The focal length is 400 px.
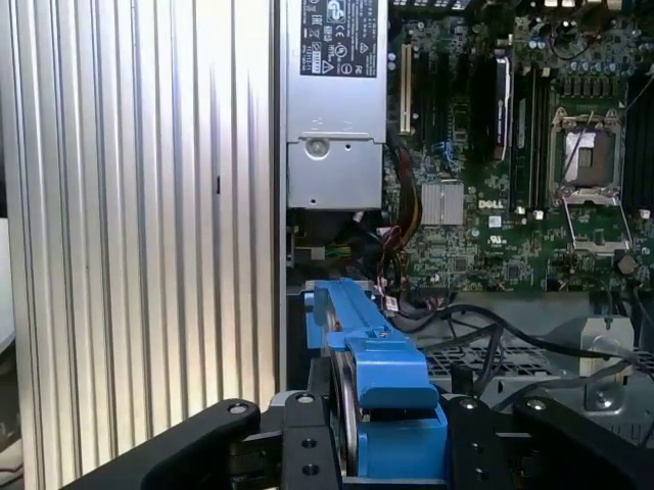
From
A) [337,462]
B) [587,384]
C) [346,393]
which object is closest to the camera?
[337,462]

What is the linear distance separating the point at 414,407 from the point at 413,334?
0.353m

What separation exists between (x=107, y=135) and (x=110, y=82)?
0.183 feet

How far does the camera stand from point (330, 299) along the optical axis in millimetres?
183

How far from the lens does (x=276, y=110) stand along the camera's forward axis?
0.260 meters

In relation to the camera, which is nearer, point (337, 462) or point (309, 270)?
point (337, 462)

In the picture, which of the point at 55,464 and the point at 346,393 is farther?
the point at 55,464

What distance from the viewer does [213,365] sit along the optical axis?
44.4 cm

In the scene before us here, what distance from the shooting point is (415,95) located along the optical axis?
40.7cm

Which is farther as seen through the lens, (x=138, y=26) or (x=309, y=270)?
(x=138, y=26)

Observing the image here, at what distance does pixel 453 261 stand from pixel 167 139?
0.331m

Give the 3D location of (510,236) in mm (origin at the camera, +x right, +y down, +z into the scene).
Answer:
(193, -12, 424)

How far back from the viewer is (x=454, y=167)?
0.415 metres

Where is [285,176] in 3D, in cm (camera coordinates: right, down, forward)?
(-2.8, -4.7, 26.2)

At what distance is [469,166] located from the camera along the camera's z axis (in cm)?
41.6

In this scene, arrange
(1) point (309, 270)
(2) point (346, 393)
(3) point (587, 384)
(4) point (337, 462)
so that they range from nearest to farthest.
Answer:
(4) point (337, 462) < (2) point (346, 393) < (1) point (309, 270) < (3) point (587, 384)

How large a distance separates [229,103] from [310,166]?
0.700 feet

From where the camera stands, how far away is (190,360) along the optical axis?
443 millimetres

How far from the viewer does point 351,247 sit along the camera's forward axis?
1.185 feet

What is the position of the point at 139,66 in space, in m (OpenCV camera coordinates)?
(-0.200, -0.191, 0.419)

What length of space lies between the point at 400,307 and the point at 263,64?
300mm

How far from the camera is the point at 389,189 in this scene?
39.2 cm

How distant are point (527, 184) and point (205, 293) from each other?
36.4cm
